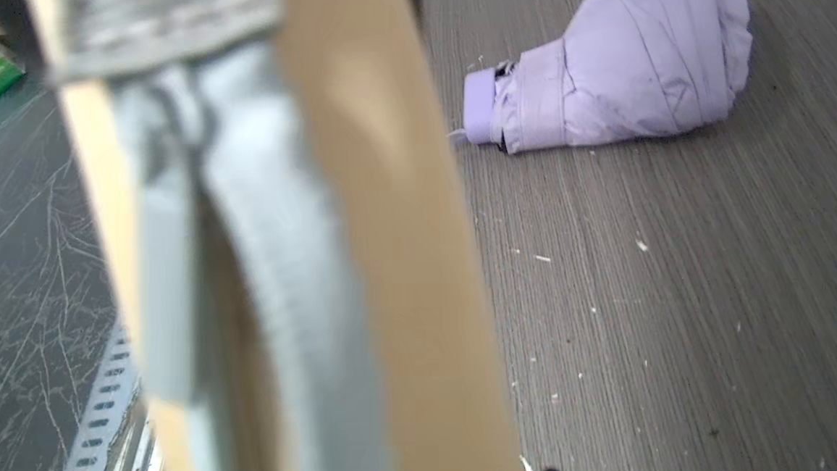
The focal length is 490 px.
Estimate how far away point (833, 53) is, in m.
0.316
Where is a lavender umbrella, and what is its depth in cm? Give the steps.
Location: (616, 74)
Edge pixels: (466, 76), (752, 40)
Span in the image = √((752 − 466)² + (76 − 40)²) = 288 px
Actual span ≈ 18.1 cm
Distance = focal length × actual span / span in the image = 490 × 18.1 / 288 = 30.8 cm
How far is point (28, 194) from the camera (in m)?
0.508
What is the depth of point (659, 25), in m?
0.300
